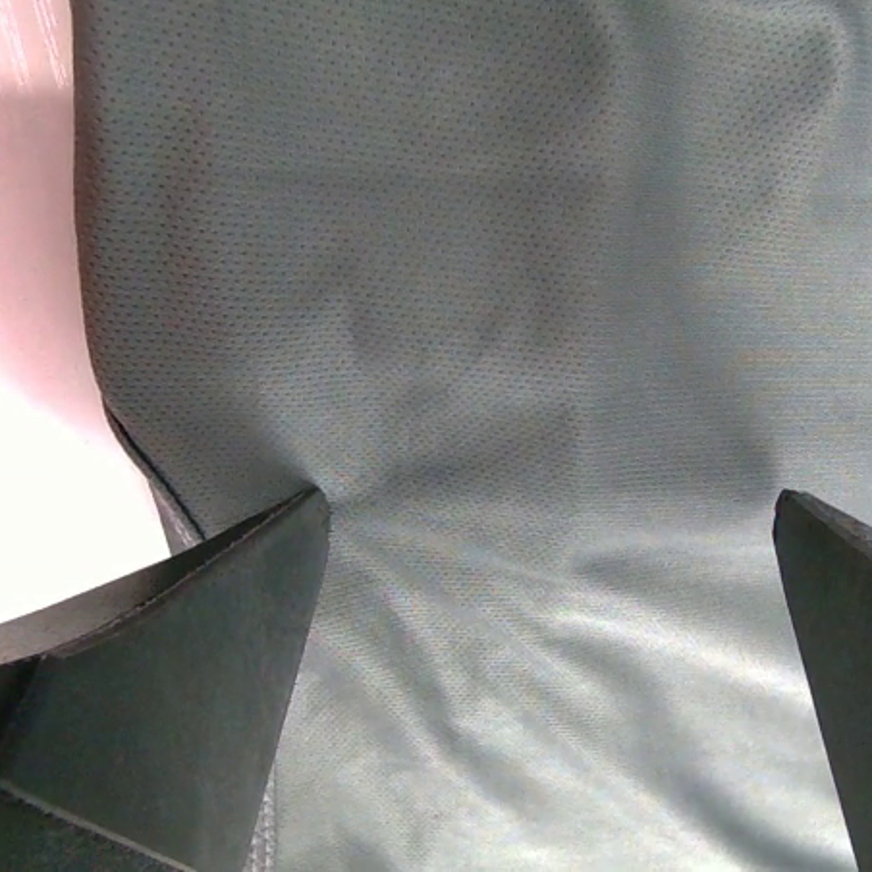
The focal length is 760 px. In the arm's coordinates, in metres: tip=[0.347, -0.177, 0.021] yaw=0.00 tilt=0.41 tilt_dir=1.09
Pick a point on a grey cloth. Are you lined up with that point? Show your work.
Grey cloth: pixel (554, 255)
Where the gripper would land: (530, 479)
Gap right in the picture ≈ 0.005 m
Gap up in the picture ≈ 0.048 m
Picture right, in the arm's axes = (cos(yaw), sin(yaw)) = (cos(0.00), sin(0.00)) = (1.000, 0.000)
Picture up, in the arm's axes = (-sin(yaw), cos(yaw)) = (0.000, 1.000)
Move = gap right × picture right + gap up × picture up = 0.005 × (1.000, 0.000) + 0.048 × (0.000, 1.000) = (0.005, 0.048) m
New position = tip + move = (0.347, -0.177) + (0.005, 0.048) = (0.352, -0.129) m
Distance to move = √(0.005² + 0.048²) = 0.048 m
Lined up (within 0.02 m)? 0.048 ≥ 0.02, so no
